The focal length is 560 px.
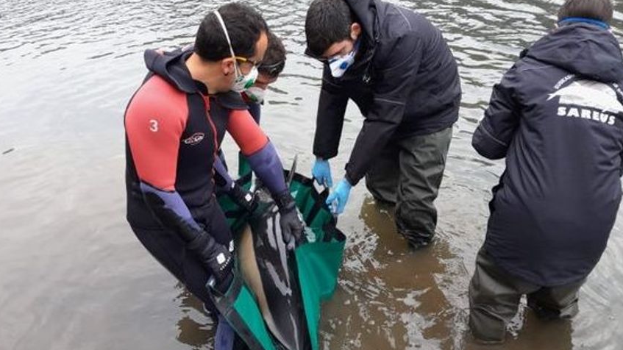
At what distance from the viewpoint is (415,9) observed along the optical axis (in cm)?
1127

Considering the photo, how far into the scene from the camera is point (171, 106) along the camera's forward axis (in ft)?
8.70

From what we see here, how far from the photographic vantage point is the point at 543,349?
370 cm

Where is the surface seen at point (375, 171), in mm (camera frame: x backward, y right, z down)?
(-5089, 573, -29)

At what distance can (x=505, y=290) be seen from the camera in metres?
3.36

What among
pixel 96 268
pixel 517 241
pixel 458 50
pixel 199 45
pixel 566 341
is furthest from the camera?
pixel 458 50

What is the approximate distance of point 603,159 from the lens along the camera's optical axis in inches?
116

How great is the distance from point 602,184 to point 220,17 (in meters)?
2.11

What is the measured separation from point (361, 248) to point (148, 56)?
8.77 ft

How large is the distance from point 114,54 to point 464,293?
7.93 metres

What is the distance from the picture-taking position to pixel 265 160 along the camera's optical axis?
3.42 m

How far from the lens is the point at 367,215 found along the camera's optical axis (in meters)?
5.28

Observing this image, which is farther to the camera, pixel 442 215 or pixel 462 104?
pixel 462 104

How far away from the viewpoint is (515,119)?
3.18m

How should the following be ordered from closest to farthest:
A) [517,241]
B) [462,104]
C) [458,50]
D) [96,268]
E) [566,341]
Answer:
1. [517,241]
2. [566,341]
3. [96,268]
4. [462,104]
5. [458,50]

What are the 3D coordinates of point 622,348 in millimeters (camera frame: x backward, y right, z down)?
(-3697, 1996, 1118)

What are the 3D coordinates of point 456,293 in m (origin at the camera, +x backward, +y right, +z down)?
(-4.24, 1.08, 0.89)

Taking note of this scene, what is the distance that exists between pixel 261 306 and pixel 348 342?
83cm

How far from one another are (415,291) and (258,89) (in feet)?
6.65

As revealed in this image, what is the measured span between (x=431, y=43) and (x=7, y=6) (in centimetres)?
1389

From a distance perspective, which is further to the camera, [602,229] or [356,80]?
[356,80]

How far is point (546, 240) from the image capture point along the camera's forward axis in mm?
3048

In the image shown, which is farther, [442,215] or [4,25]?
[4,25]
